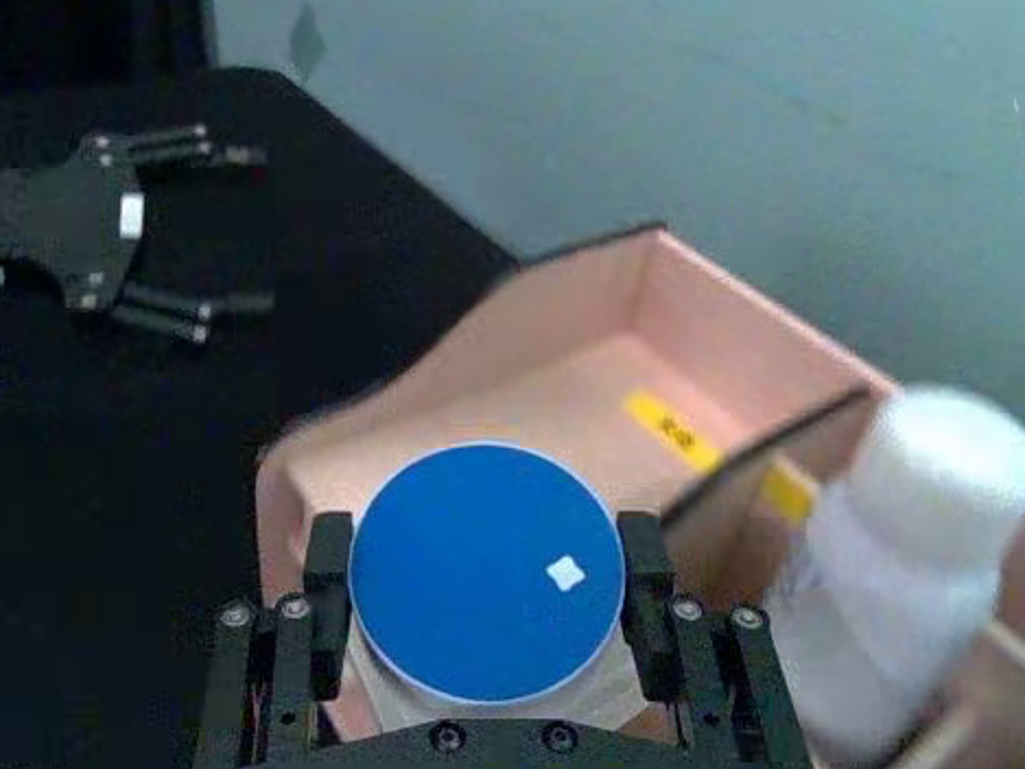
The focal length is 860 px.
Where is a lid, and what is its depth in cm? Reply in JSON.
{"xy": [488, 571], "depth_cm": 14.8}
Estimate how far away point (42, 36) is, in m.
0.909
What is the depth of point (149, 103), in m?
0.763
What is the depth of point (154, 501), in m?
0.396
